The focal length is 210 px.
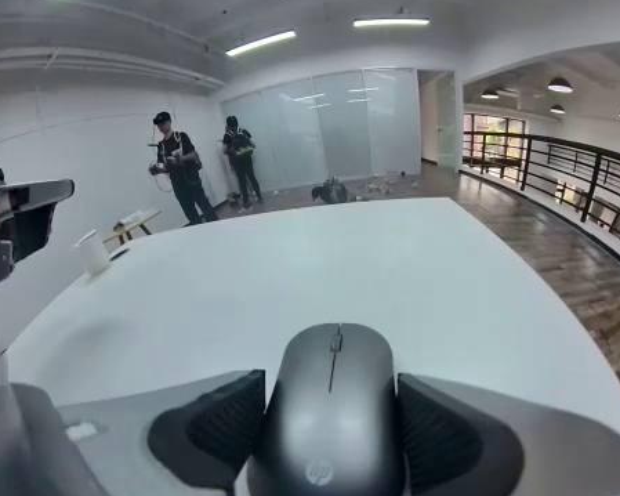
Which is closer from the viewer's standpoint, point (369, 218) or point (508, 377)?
point (508, 377)

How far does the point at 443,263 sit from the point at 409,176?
4.467 m

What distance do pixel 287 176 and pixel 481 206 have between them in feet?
12.282

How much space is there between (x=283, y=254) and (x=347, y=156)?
4.479 m

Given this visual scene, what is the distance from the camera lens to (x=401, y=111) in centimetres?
362.7

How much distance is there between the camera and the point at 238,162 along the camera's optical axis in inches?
134.78

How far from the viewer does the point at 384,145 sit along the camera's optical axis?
3.993 meters

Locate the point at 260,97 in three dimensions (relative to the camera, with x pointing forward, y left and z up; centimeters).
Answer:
(394.4, 104.9, 310.2)

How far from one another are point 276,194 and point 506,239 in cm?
396.0

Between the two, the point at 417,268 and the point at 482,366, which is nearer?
the point at 482,366

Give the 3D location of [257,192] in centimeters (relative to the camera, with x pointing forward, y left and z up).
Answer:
(393.6, 98.5, 104.6)

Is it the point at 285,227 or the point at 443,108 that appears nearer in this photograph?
the point at 285,227

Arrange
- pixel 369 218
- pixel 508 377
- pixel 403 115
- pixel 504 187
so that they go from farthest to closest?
pixel 403 115 → pixel 504 187 → pixel 369 218 → pixel 508 377

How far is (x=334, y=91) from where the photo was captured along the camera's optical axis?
145.60 inches

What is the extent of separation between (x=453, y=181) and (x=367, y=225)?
3980 millimetres

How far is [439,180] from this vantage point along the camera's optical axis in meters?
3.407

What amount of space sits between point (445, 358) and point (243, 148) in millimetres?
3741

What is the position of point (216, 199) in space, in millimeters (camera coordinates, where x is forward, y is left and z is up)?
(4248, 1944, 1031)

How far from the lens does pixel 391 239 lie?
0.792 ft

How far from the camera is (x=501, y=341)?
97 millimetres

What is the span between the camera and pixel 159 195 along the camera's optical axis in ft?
9.479

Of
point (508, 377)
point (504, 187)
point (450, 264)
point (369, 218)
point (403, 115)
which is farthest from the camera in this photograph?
point (403, 115)

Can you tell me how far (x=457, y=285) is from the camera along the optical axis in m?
0.154
